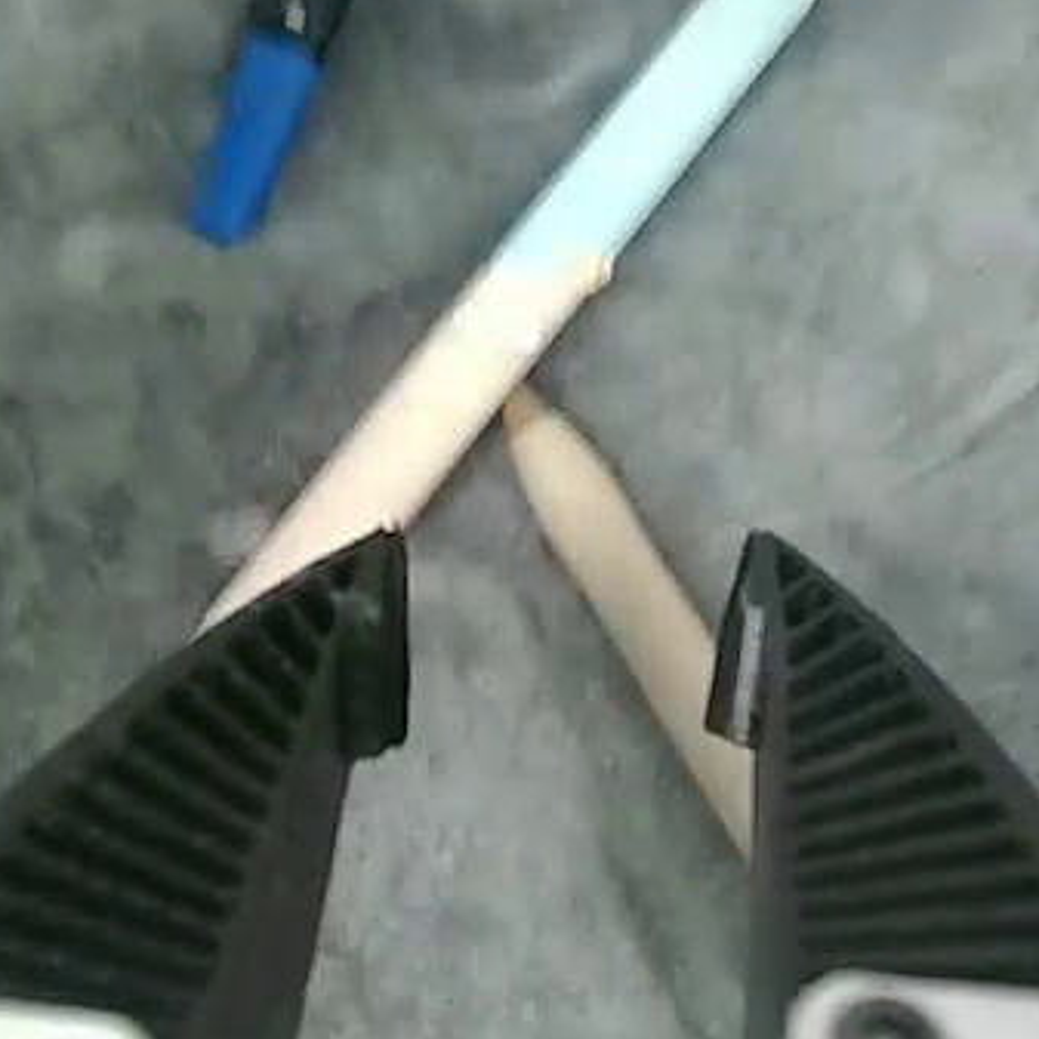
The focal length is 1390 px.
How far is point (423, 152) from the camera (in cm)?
18.5
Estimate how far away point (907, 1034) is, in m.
0.07
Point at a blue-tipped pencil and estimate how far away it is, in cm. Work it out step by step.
Location: (581, 232)
Opposite edges: (509, 235), (586, 297)
Size in the image = sqrt((586 - 509)^2 + (297 - 235)^2) = 99 px
True size: about 1.3 cm
Depth = focal length * true size / size in the image = 1390 * 1.3 / 99 = 18.3 cm
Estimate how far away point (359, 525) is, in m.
0.17
